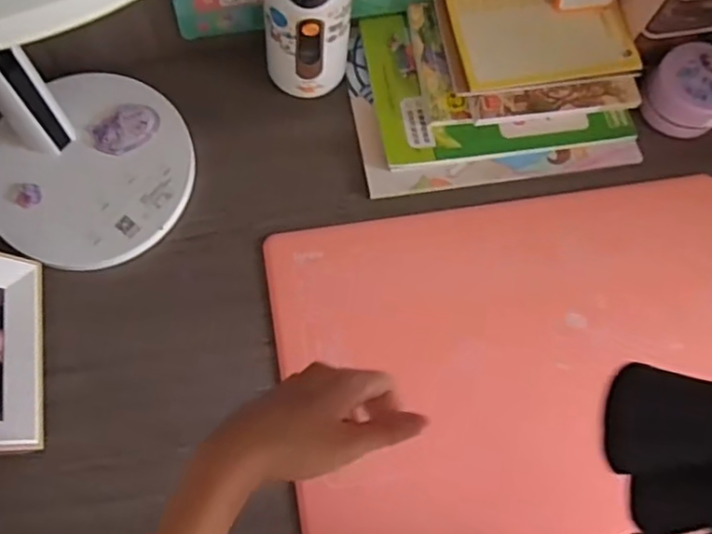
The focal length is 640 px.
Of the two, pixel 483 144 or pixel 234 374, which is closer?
pixel 234 374

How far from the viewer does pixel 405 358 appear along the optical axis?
2.001 ft

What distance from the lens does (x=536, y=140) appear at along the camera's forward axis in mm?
672

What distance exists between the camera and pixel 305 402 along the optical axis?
354mm

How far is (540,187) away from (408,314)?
0.192 meters

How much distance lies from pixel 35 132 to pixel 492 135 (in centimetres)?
45.4

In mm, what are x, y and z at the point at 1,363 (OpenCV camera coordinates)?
(-314, 86, 535)

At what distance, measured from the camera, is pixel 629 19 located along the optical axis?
0.663 metres

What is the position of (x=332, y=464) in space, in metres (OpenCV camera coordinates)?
(-0.014, 0.103, 0.339)

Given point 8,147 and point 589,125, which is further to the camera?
point 589,125

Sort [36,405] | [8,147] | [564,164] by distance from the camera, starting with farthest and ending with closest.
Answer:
[564,164]
[8,147]
[36,405]

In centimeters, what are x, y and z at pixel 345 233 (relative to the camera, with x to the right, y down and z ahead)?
(-1.3, -3.4, 64.0)

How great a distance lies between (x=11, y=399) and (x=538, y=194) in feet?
1.770

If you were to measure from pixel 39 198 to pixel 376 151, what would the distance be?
34.4 cm

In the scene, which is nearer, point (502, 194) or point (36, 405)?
point (36, 405)

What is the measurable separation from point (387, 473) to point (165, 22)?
489 millimetres

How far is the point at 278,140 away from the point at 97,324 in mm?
259

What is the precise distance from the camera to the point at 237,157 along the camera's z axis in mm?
645

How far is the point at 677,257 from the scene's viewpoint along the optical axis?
2.133ft

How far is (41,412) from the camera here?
1.791ft

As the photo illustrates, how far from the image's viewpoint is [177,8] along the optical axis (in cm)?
61.0

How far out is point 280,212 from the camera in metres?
0.635

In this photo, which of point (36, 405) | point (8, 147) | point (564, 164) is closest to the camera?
point (36, 405)
